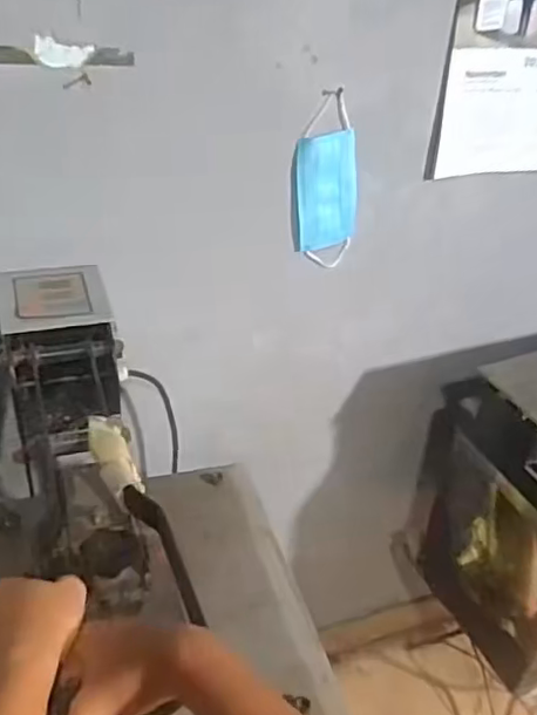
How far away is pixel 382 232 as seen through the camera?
43.17 inches

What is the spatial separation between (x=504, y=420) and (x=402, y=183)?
406 mm

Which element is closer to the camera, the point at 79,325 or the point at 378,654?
the point at 79,325

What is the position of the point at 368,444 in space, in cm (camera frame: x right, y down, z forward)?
(26.9, 23.4, 179.8)

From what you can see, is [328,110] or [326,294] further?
[326,294]

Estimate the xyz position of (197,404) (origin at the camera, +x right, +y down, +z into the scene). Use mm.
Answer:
(-113, 77, 1083)

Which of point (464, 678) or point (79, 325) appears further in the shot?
point (464, 678)

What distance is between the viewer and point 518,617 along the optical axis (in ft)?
3.784

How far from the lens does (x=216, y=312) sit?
41.26 inches

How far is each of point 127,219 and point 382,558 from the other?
1.233 metres

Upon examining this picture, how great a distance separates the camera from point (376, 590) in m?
1.809

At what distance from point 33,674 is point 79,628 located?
0.059 metres

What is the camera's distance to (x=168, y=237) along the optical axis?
980 mm

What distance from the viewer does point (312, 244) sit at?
104.0 centimetres

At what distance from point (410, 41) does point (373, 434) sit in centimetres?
106.9

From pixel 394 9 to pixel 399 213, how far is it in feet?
1.020

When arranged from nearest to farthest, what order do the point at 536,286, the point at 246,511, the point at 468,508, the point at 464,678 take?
the point at 246,511 → the point at 468,508 → the point at 536,286 → the point at 464,678

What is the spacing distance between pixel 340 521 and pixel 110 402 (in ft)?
3.800

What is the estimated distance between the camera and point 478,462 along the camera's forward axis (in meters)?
1.154

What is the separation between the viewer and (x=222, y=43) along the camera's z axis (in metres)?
0.860

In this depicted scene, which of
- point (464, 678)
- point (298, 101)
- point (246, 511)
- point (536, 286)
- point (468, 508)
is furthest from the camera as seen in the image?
point (464, 678)

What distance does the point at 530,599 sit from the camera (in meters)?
1.116

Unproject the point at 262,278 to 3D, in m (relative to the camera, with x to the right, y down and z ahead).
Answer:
(-0.010, -0.123, 1.050)
